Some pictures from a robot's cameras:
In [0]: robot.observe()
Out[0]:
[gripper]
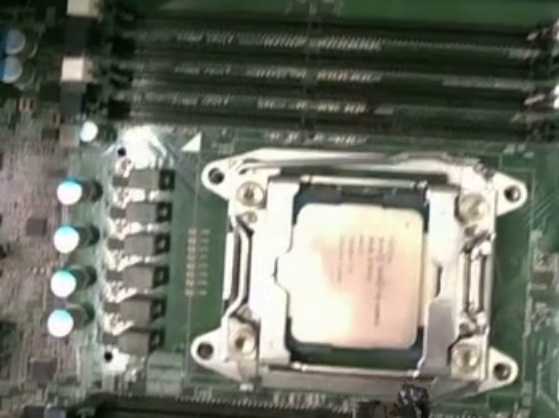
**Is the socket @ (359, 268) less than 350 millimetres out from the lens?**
Yes

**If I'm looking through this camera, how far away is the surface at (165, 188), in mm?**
212 millimetres

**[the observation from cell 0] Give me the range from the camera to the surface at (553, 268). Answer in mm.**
196 millimetres

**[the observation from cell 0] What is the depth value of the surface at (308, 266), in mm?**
199 millimetres

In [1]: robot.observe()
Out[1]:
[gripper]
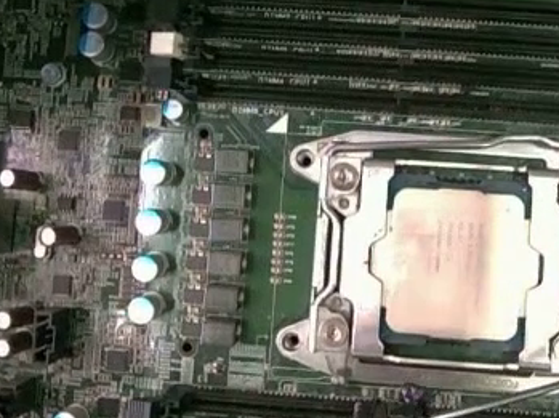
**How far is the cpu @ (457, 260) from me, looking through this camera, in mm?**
184 millimetres

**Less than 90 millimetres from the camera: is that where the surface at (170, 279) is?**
No

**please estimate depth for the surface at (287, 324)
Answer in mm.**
199 millimetres

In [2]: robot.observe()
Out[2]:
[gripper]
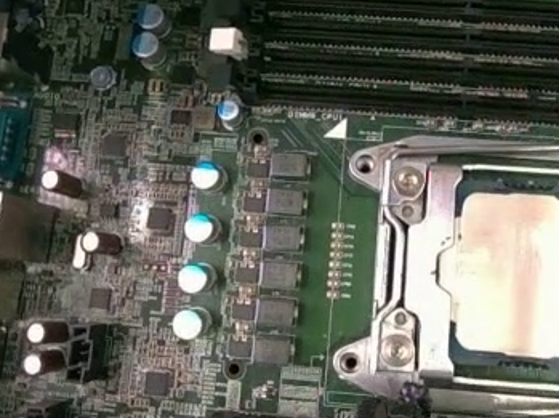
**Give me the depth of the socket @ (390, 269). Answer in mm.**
177 millimetres

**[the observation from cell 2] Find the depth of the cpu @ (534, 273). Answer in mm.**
168 millimetres

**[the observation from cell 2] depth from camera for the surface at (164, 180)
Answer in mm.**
194 millimetres

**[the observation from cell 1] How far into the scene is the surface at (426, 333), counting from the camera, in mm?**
186 millimetres

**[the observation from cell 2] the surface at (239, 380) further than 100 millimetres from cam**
Yes

